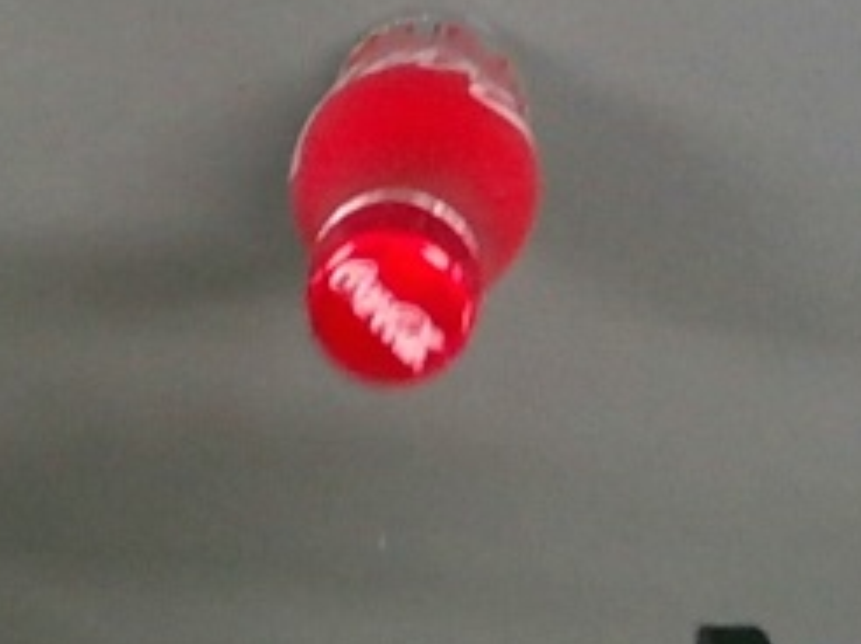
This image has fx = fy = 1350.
If someone slid the red cap @ (x=393, y=295) over to the bottle @ (x=414, y=155), would it travel up or down in the frame?
=> Up
Does the red cap @ (x=393, y=295) span more than 12 mm in width? Write 1 for yes and 0 for no.
=> 1
